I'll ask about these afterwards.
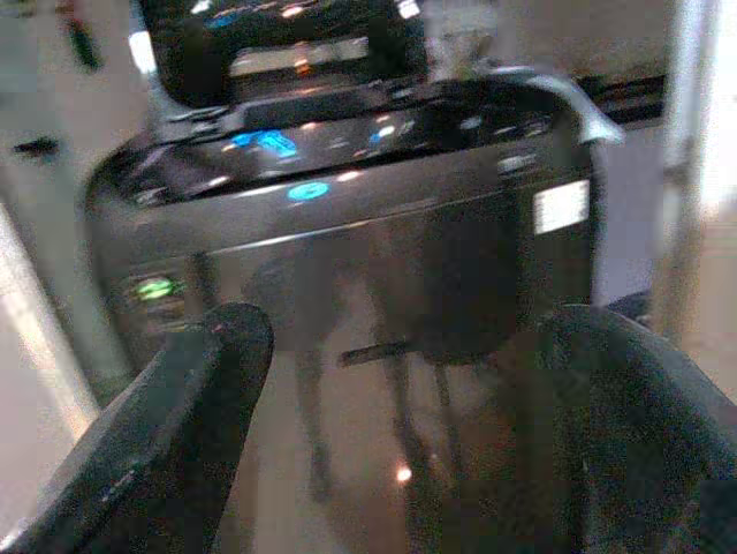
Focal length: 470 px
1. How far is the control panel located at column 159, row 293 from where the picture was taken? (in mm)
approximately 478 millimeters
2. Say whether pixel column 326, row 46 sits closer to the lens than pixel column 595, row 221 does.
no
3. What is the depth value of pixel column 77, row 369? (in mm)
approximately 447 millimeters
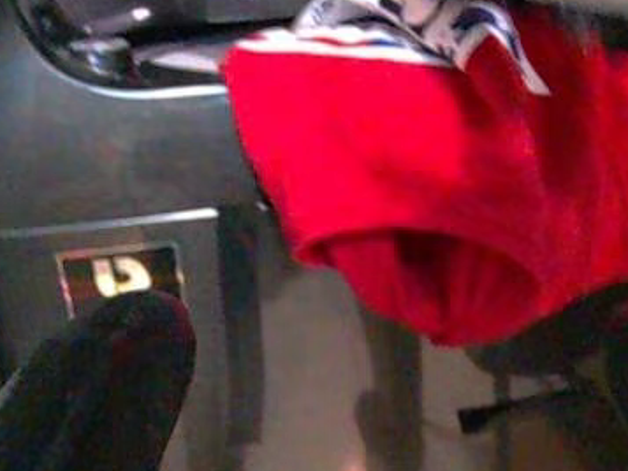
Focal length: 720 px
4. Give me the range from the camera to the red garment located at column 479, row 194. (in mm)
approximately 290 millimeters
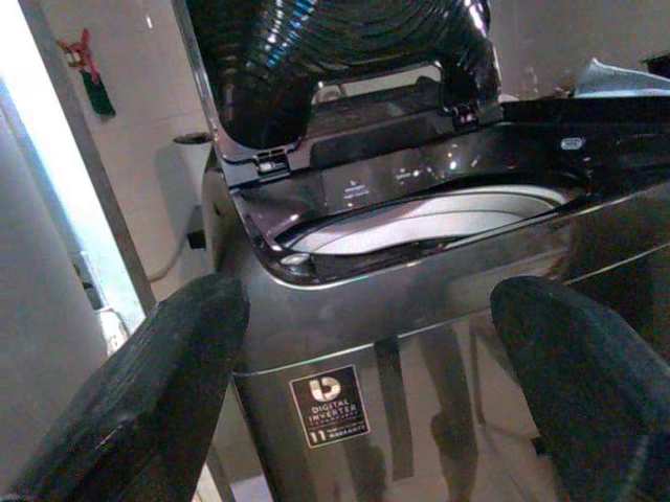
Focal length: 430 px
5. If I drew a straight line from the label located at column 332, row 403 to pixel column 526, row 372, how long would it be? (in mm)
approximately 264 millimeters
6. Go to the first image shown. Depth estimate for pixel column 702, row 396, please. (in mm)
approximately 64 millimeters
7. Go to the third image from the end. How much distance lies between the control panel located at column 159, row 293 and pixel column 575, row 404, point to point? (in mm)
approximately 466 millimeters
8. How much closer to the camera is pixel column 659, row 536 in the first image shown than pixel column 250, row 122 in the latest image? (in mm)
517 millimeters
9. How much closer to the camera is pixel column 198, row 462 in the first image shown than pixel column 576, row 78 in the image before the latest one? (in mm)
245 millimeters
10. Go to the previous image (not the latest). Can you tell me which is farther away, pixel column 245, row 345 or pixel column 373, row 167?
pixel column 245, row 345
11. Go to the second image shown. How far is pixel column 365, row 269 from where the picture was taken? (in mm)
approximately 316 millimeters
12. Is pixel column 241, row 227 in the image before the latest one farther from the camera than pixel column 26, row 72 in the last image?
yes
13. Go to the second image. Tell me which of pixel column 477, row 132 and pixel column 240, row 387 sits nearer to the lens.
pixel column 477, row 132
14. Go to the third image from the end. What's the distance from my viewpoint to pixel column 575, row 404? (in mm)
approximately 87 millimeters
